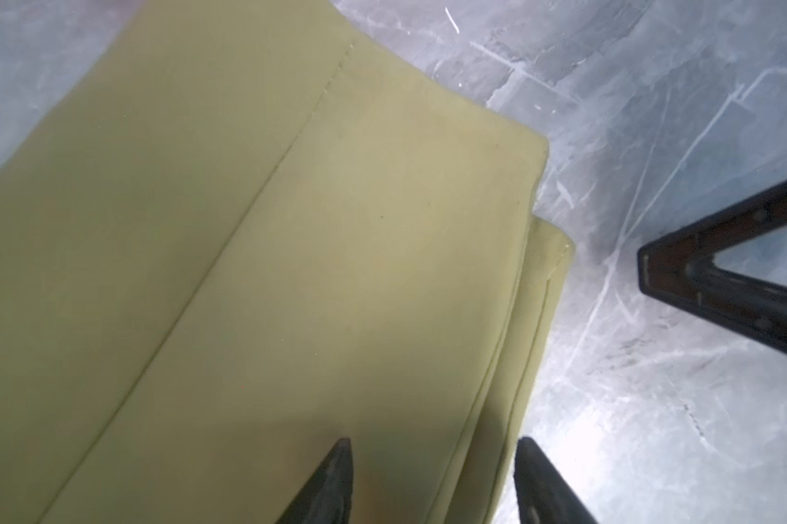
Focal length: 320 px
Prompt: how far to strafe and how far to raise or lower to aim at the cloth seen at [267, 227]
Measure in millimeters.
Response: 58 mm left, 52 mm up

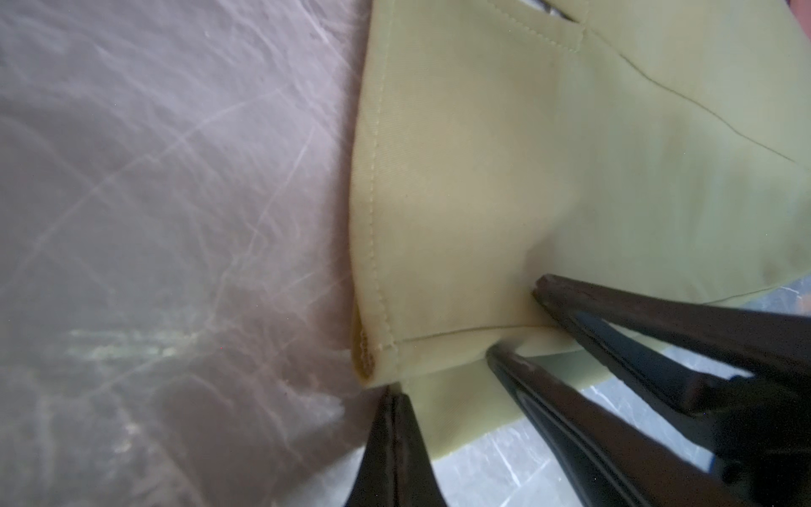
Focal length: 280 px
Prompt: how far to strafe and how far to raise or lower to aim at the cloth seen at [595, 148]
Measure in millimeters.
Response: 92 mm right, 68 mm up

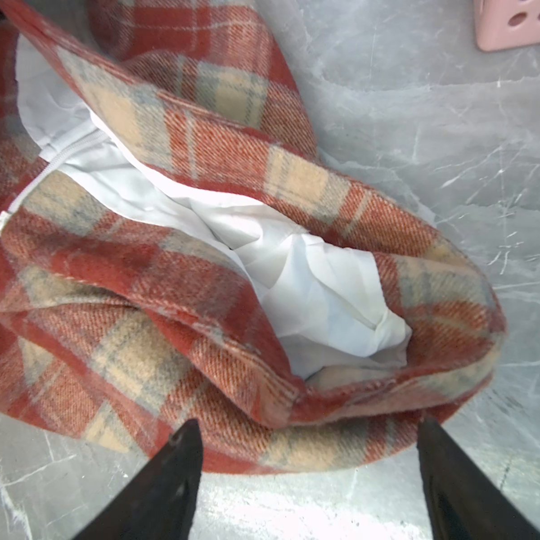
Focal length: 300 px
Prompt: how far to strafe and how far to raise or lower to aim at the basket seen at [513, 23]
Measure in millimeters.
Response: 121 mm right, 124 mm up

